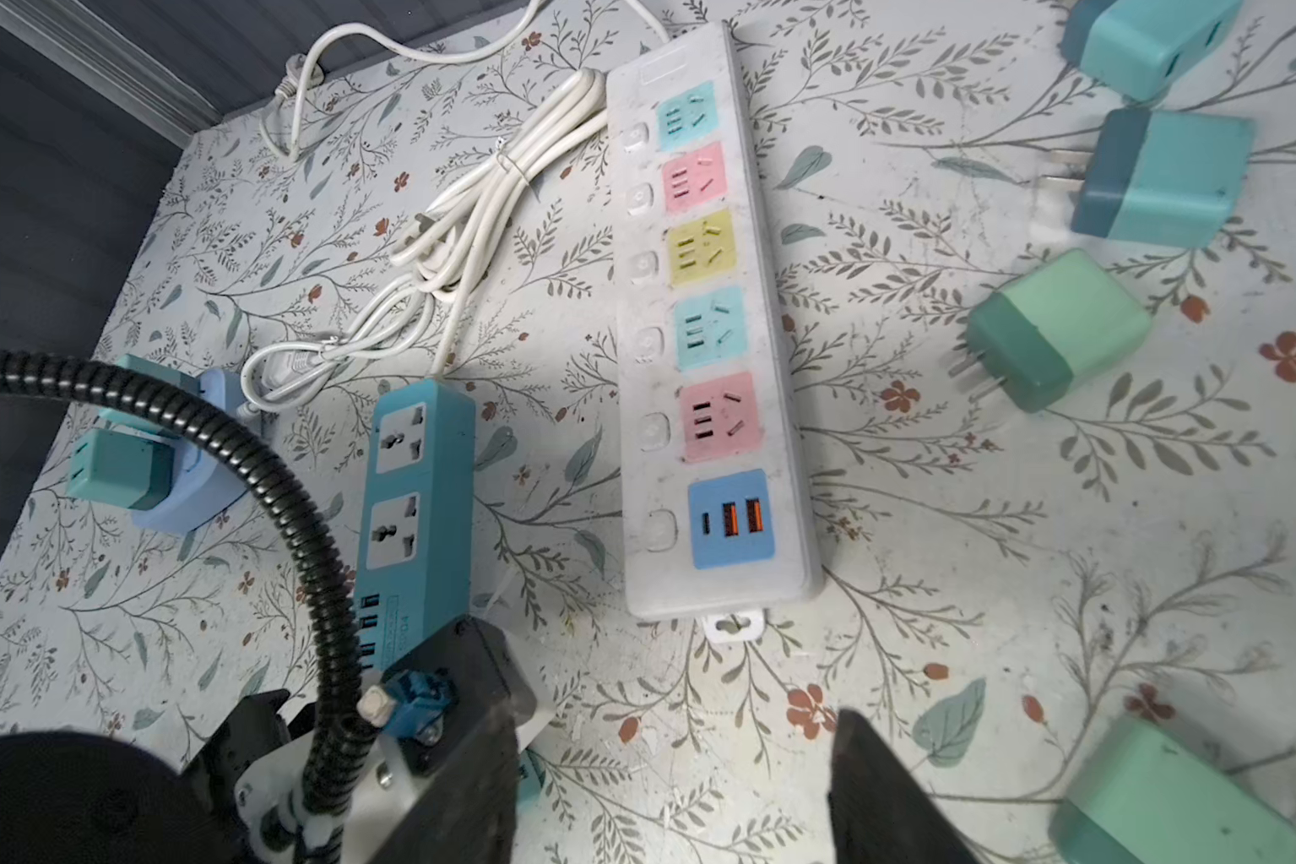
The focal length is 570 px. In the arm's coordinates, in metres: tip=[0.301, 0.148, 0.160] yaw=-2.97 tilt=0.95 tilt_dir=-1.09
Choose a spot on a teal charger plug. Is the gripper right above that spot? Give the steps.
Teal charger plug: at (1162, 185)
Going straight down, the gripper lands at: (819, 708)
Gap right in the picture ≈ 0.146 m
Gap up in the picture ≈ 0.163 m
Picture right, in the arm's axes = (cos(yaw), sin(yaw)) = (cos(-2.97), sin(-2.97)) = (-0.985, -0.171)
Picture up, in the arm's axes = (-sin(yaw), cos(yaw)) = (0.171, -0.985)
Move = gap right × picture right + gap up × picture up = 0.146 × (-0.985, -0.171) + 0.163 × (0.171, -0.985) = (-0.116, -0.186) m
Target = tip + move = (0.301, 0.148) + (-0.116, -0.186) = (0.185, -0.038) m
Distance to move = √((-0.116)² + (-0.186)²) = 0.219 m
Lined up (within 0.02 m)? 0.219 ≥ 0.02, so no
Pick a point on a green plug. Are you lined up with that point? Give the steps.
Green plug: at (1060, 322)
Going straight down, the gripper lands at: (819, 708)
Gap right in the picture ≈ 0.104 m
Gap up in the picture ≈ 0.120 m
Picture right, in the arm's axes = (cos(yaw), sin(yaw)) = (cos(-2.97), sin(-2.97)) = (-0.985, -0.171)
Picture up, in the arm's axes = (-sin(yaw), cos(yaw)) = (0.171, -0.985)
Move = gap right × picture right + gap up × picture up = 0.104 × (-0.985, -0.171) + 0.120 × (0.171, -0.985) = (-0.082, -0.136) m
Target = tip + move = (0.301, 0.148) + (-0.082, -0.136) = (0.219, 0.012) m
Distance to move = √((-0.082)² + (-0.136)²) = 0.159 m
Lined up (within 0.02 m)? 0.159 ≥ 0.02, so no
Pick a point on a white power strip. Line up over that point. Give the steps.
White power strip: at (717, 491)
Going straight down, the gripper lands at: (819, 708)
Gap right in the picture ≈ -0.029 m
Gap up in the picture ≈ 0.077 m
Picture right, in the arm's axes = (cos(yaw), sin(yaw)) = (cos(-2.97), sin(-2.97)) = (-0.985, -0.171)
Picture up, in the arm's axes = (-sin(yaw), cos(yaw)) = (0.171, -0.985)
Move = gap right × picture right + gap up × picture up = -0.029 × (-0.985, -0.171) + 0.077 × (0.171, -0.985) = (0.042, -0.071) m
Target = tip + move = (0.301, 0.148) + (0.042, -0.071) = (0.343, 0.077) m
Distance to move = √(0.042² + (-0.071)²) = 0.082 m
Lined up already (within 0.02 m)? 0.082 ≥ 0.02, so no
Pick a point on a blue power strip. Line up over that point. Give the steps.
Blue power strip: at (413, 575)
Going straight down, the gripper lands at: (819, 708)
Gap right in the picture ≈ -0.189 m
Gap up in the picture ≈ 0.055 m
Picture right, in the arm's axes = (cos(yaw), sin(yaw)) = (cos(-2.97), sin(-2.97)) = (-0.985, -0.171)
Picture up, in the arm's axes = (-sin(yaw), cos(yaw)) = (0.171, -0.985)
Move = gap right × picture right + gap up × picture up = -0.189 × (-0.985, -0.171) + 0.055 × (0.171, -0.985) = (0.196, -0.022) m
Target = tip + move = (0.301, 0.148) + (0.196, -0.022) = (0.497, 0.126) m
Distance to move = √(0.196² + (-0.022)²) = 0.197 m
Lined up already (within 0.02 m)? 0.197 ≥ 0.02, so no
